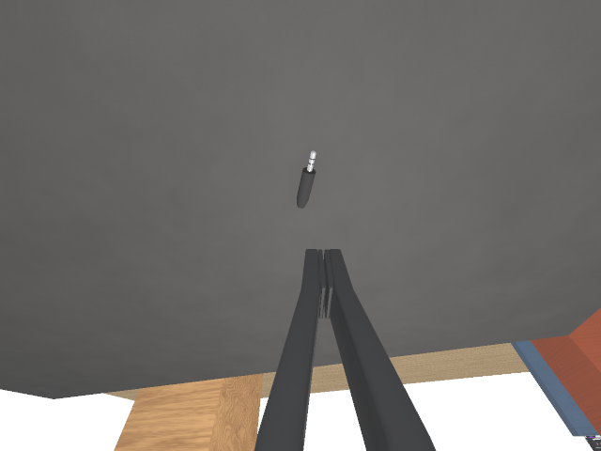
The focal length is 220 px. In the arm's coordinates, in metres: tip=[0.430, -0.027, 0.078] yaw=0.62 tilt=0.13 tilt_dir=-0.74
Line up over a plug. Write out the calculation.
Plug: pixel (306, 182)
Going straight down, the gripper lands at: (313, 184)
Error right in the image ≈ -0.006 m
Error up in the image ≈ 0.009 m
Image right, in the arm's axes = (cos(yaw), sin(yaw)) = (cos(0.62), sin(0.62)) = (0.814, 0.581)
Image up, in the arm's axes = (-sin(yaw), cos(yaw)) = (-0.581, 0.814)
Move = error right · image right + error up · image up = -0.006 · (0.814, 0.581) + 0.009 · (-0.581, 0.814) = (-0.010, 0.004) m
New position = tip + move = (0.430, -0.027) + (-0.010, 0.004) = (0.420, -0.023) m
Length of the move = √((-0.010)² + 0.004²) = 0.011 m
Lined up before the move (within 0.02 m)? 0.011 < 0.02, so yes
